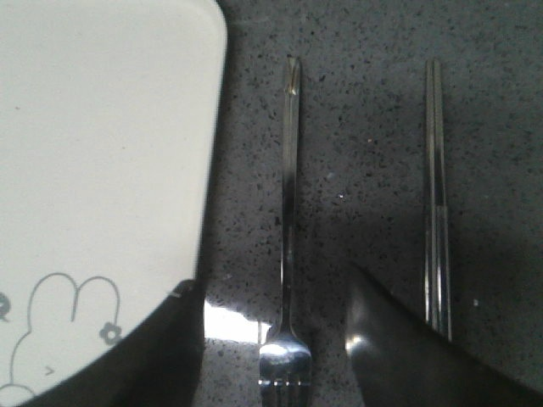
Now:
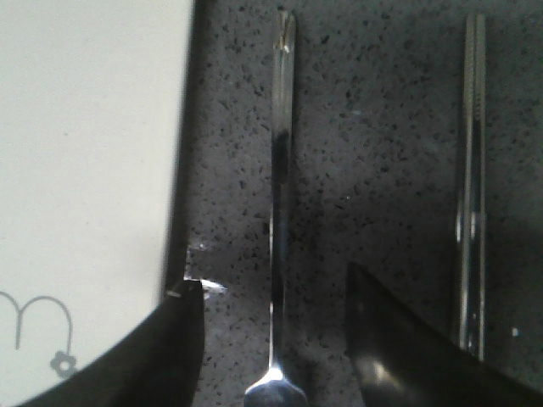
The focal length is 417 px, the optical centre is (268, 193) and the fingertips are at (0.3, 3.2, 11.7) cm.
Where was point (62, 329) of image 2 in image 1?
[111, 304]
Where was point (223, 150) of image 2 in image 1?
[244, 160]
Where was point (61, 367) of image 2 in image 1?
[108, 336]
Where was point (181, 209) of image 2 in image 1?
[211, 206]
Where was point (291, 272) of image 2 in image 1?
[297, 256]
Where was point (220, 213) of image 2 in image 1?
[241, 209]
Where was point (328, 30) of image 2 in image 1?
[324, 72]
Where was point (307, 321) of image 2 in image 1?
[310, 296]
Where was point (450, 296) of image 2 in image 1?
[423, 274]
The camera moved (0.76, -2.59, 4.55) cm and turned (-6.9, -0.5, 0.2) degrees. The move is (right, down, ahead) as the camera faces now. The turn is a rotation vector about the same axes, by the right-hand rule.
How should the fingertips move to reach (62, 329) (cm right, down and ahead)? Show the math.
Same point in image 1: (111, 304)
Lens distortion: small
Corrected for the turn = (111, 304) rotated by (6.9, 0.5, -0.2) degrees = (119, 252)
Parallax in y = 252 - 329 = -77 px
Pixels from centre = 252 - 193 = 59 px
Depth = (focal length * move down - pixels from centre * move ahead) / parallax = (417 * (-2.59) - 59 * 4.55) / (-77) = (-1080.03 - 268.45) / (-77) = -1348.48 / (-77) = 17.5 cm
Right of the camera = (x - centre x) * depth / focal length = (62 - 268) * 17.5 / 417 = -8.6 cm
Down from the camera = (y - centre y) * depth / focal length = (329 - 193) * 17.5 / 417 = 5.7 cm
Offset = (right, down, depth) - fingertips = (-8.6, 5.7, 17.5) - (0.3, 3.2, 11.7) = (-8.9, 2.5, 5.8) cm
If I closed now, would that point be between the fingertips? no
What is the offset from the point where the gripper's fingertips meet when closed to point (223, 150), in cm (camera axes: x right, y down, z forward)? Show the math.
Same point in image 1: (244, 160)
Lens distortion: small
Corrected for the turn = (244, 160) rotated by (6.9, 0.5, -0.2) degrees = (247, 109)
Parallax in y = 109 - 150 = -41 px
Pixels from centre = 109 - 193 = -84 px
Depth = (focal length * move down - pixels from centre * move ahead) / parallax = (417 * (-2.59) - (-84) * 4.55) / (-41) = (-1080.03 - (-382.2)) / (-41) = -697.83 / (-41) = 17.0 cm
Right of the camera = (x - centre x) * depth / focal length = (223 - 268) * 17.0 / 417 = -1.8 cm
Down from the camera = (y - centre y) * depth / focal length = (150 - 193) * 17.0 / 417 = -1.8 cm
Offset = (right, down, depth) - fingertips = (-1.8, -1.8, 17.0) - (0.3, 3.2, 11.7) = (-2.1, -5.0, 5.3) cm
If I closed now, would that point be between the fingertips? no
